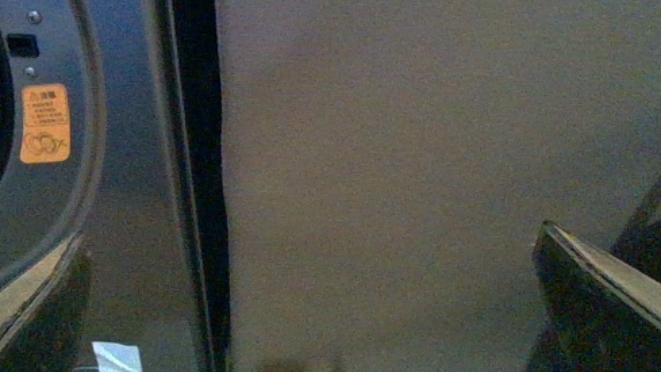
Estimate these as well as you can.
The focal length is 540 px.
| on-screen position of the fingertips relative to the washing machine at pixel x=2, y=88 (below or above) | below |
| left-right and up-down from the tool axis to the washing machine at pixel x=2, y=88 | left 18.1 centimeters / down 9.4 centimeters |
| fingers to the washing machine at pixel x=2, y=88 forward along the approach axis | 24.8 centimeters |
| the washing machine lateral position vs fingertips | left 18.1 centimeters |
